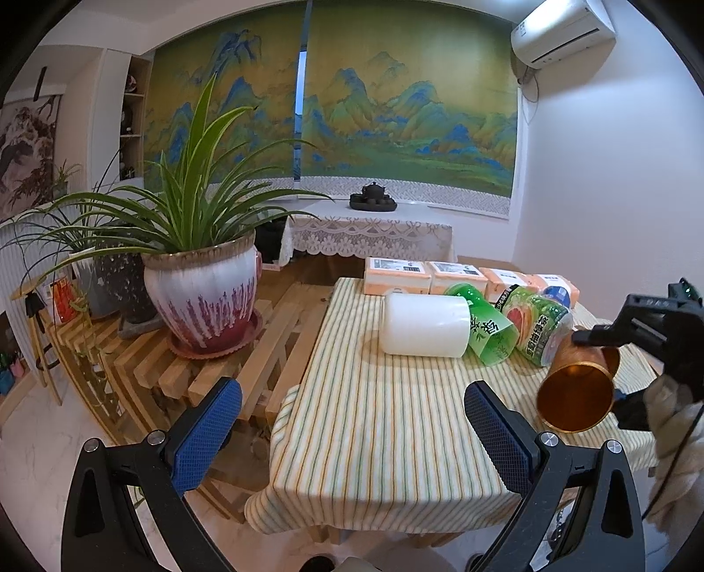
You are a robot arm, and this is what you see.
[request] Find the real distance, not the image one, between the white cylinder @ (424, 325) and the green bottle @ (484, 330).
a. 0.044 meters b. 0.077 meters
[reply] b
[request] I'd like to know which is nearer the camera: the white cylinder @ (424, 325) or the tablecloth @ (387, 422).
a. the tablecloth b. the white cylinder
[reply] a
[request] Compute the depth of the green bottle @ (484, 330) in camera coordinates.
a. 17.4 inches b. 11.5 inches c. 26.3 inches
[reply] b
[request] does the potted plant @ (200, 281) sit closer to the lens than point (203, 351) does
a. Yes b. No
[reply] a
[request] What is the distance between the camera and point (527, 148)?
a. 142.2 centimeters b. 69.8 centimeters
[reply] a
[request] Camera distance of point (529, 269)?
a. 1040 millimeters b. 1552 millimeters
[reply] b
